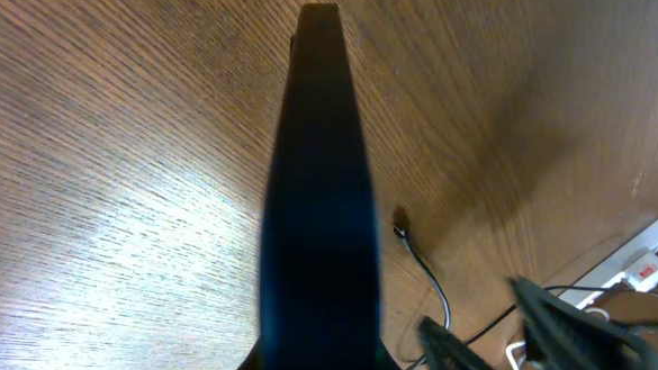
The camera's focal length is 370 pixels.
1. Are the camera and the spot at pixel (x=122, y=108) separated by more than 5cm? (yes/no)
yes
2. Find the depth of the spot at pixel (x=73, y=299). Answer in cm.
15.1
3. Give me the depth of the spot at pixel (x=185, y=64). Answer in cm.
11.3
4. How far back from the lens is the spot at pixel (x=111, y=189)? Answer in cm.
12.8
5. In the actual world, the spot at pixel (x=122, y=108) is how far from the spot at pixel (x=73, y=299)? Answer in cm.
9.2
